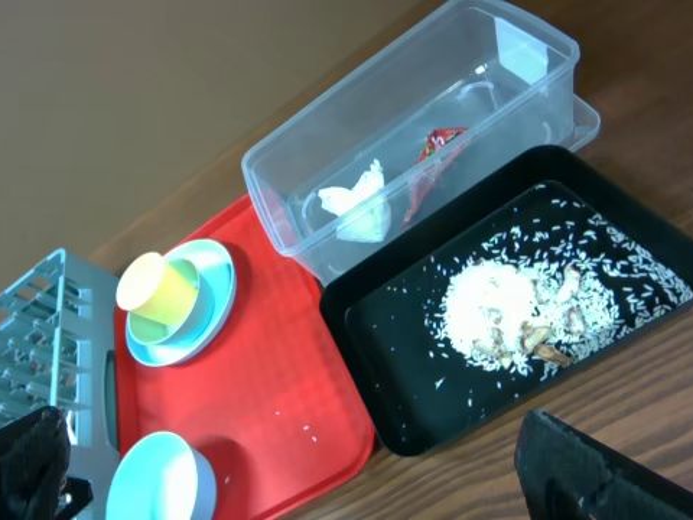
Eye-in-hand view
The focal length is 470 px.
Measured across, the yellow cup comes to 66 millimeters.
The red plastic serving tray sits 490 millimeters from the camera.
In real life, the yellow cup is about 93 millimeters long.
